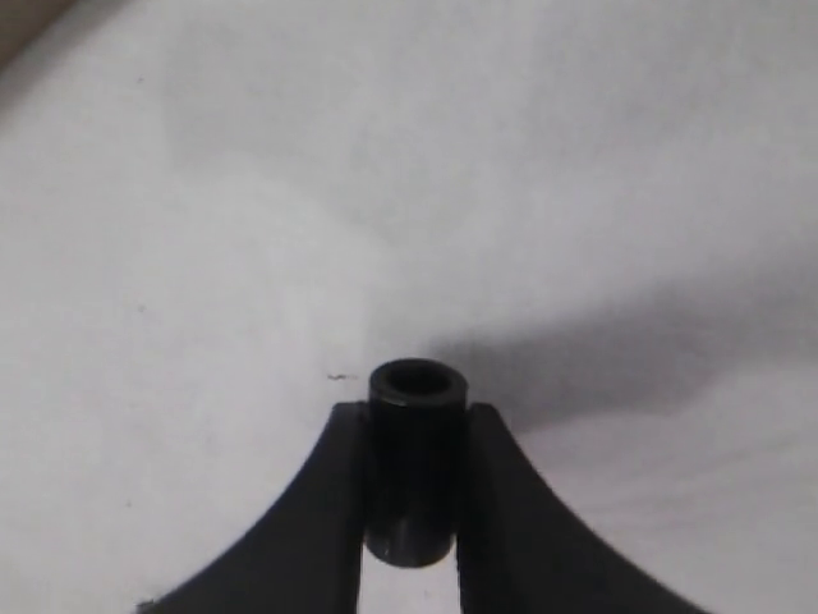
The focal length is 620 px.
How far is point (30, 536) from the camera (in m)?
0.182
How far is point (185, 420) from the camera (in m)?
0.153
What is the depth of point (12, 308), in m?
0.158
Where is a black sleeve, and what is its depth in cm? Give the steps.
Pixel: (414, 479)
Edges: (415, 567), (418, 359)
Apparent size = sqrt((418 - 415)**2 + (567 - 359)**2) = 208 px
Real size ~ 3.7 cm
Depth = focal length * real size / apparent size = 620 * 3.7 / 208 = 11.0 cm
